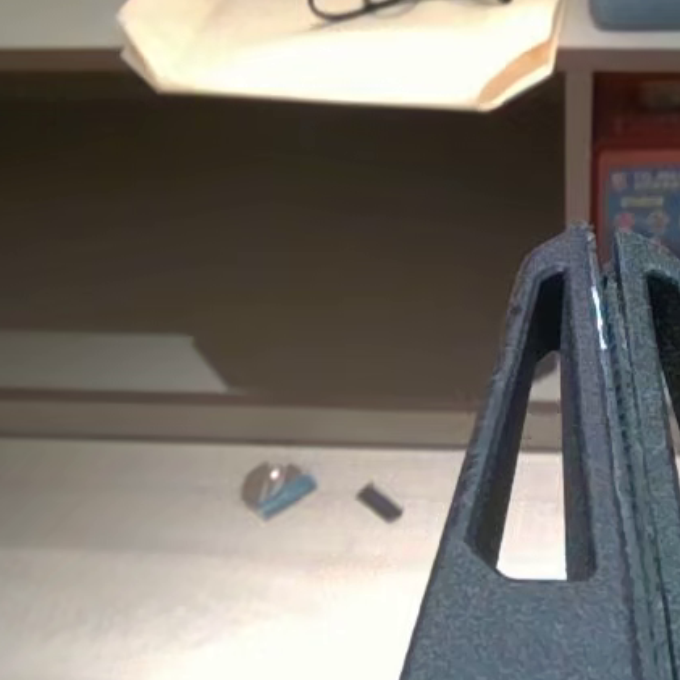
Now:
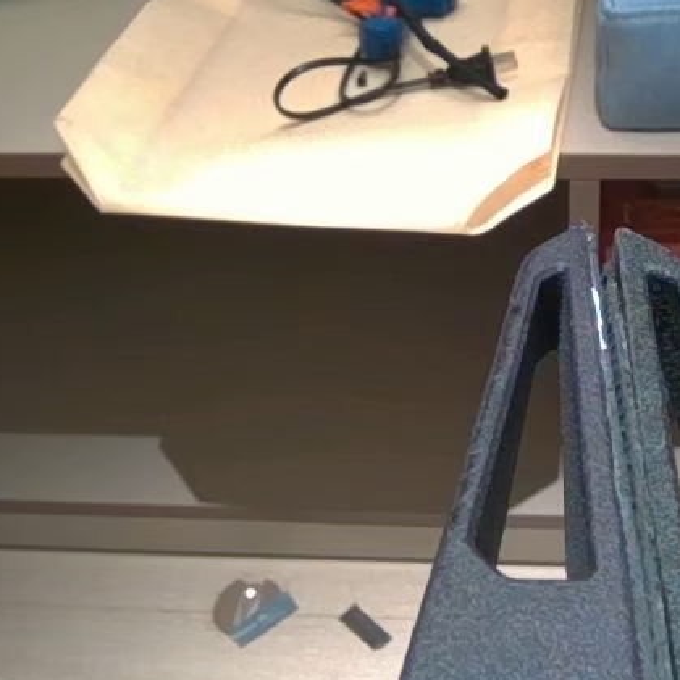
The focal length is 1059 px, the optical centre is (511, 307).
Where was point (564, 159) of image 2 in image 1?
[561, 52]
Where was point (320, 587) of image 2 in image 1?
[339, 469]
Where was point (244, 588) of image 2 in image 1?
[269, 470]
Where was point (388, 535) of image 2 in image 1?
[403, 422]
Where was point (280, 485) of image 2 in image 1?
[302, 376]
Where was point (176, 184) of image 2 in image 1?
[224, 68]
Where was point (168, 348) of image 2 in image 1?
[198, 260]
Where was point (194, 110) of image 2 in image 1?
[236, 12]
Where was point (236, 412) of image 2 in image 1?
[262, 315]
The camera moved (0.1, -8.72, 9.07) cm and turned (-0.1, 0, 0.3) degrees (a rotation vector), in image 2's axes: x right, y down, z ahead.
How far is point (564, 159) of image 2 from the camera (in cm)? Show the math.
Same point in image 1: (561, 52)
Lens distortion: small
With the camera's turn undone = (561, 52) rotated by (0.1, 0, -0.3) degrees = (560, 50)
Shift in y = 50 − 159 = -109 px
Pixels from centre = 50 − 307 = -257 px
Depth = (focal length × move down − pixels from centre × move ahead) ÷ shift = (1059 × (-8.72) − (-257) × 9.07) ÷ (-109) = (-9234.48 − (-2330.99)) ÷ (-109) = -6903.49 ÷ (-109) = 63.3 cm
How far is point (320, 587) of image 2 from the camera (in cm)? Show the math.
Same point in image 1: (339, 469)
Lens distortion: small
With the camera's turn undone = (339, 469) rotated by (0.1, 0, -0.3) degrees = (340, 468)
Shift in y = 468 − 587 = -119 px
Pixels from centre = 468 − 307 = 161 px
Depth = (focal length × move down − pixels from centre × move ahead) ÷ shift = (1059 × (-8.72) − 161 × 9.07) ÷ (-119) = (-9234.48 − 1460.27) ÷ (-119) = -10694.75 ÷ (-119) = 89.9 cm
